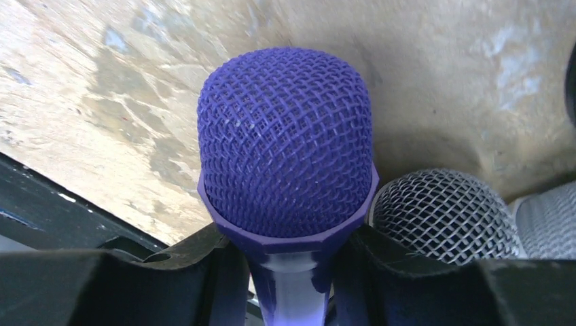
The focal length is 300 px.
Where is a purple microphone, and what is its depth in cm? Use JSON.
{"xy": [286, 185], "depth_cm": 7.7}
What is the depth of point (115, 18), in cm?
9.2
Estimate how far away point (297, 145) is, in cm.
7.4
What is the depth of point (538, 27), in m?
0.076
